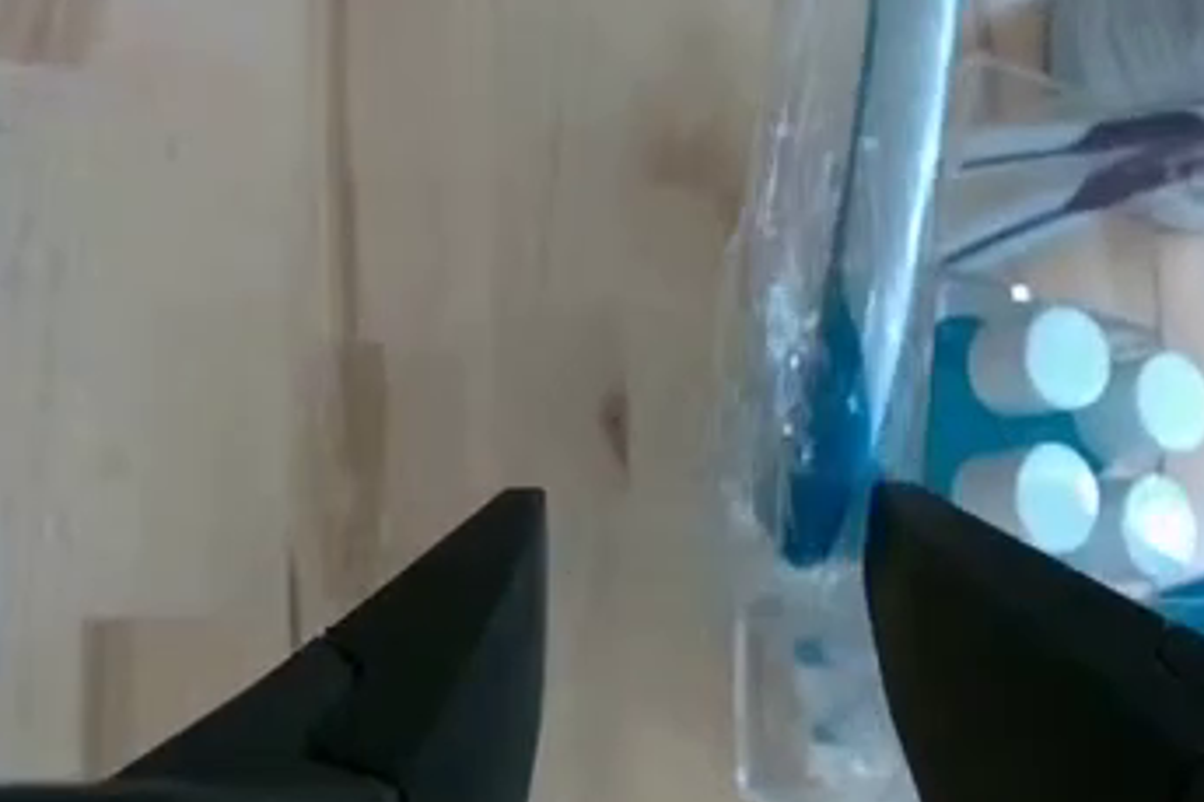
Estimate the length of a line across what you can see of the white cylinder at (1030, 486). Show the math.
True size ≈ 2.7 cm
Endpoints: (976, 459), (1095, 519)
Apparent size = √((1095 − 976)² + (519 − 459)²) = 133 px
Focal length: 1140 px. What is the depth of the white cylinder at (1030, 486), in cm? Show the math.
Distance from the camera = focal length × true size ÷ apparent size = 1140 × 2.7 ÷ 133 = 23.1 cm
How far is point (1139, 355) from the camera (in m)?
0.250
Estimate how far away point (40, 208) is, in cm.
26.0
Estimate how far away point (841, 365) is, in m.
0.117
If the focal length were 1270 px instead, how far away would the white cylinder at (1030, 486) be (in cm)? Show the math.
Distance from the camera = focal length × true size ÷ apparent size = 1270 × 2.7 ÷ 133 = 25.8 cm
